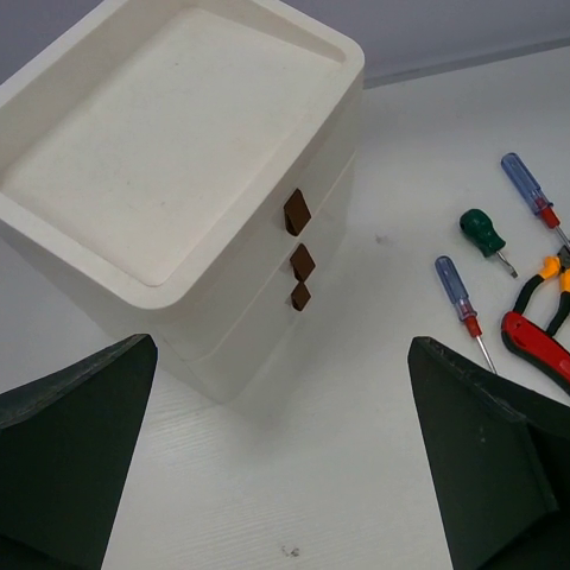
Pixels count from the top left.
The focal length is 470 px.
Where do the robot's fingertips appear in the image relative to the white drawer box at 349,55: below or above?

The robot's fingertips appear below the white drawer box at 349,55 in the image.

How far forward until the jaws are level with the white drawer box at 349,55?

About 29 centimeters, forward only.

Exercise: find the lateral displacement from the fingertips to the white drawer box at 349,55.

For the white drawer box at 349,55: 4 centimeters right.

